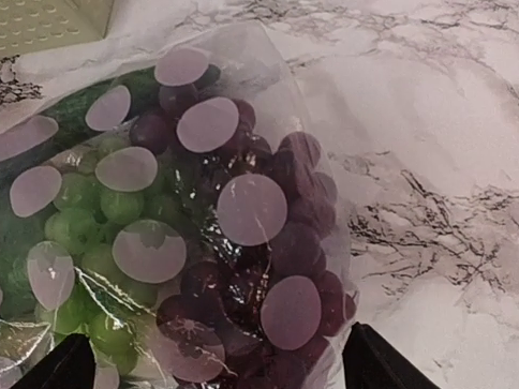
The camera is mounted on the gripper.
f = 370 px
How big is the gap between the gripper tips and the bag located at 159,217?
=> 66 millimetres.
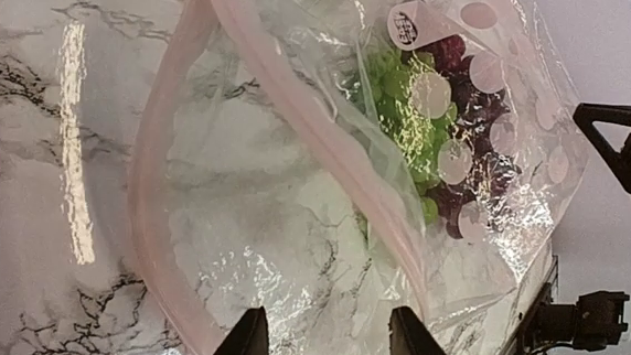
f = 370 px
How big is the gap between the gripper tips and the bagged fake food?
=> 112 millimetres.
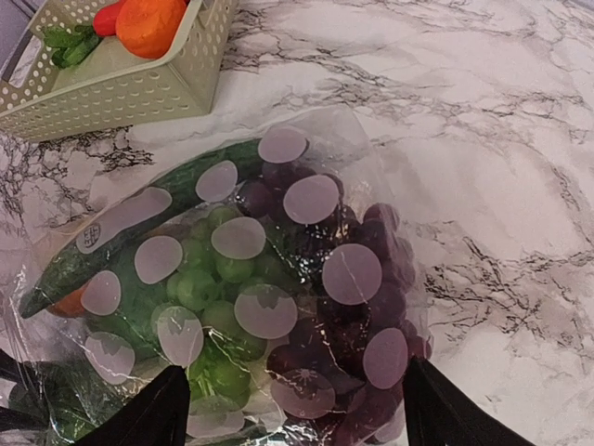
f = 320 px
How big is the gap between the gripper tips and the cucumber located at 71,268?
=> 151 millimetres.
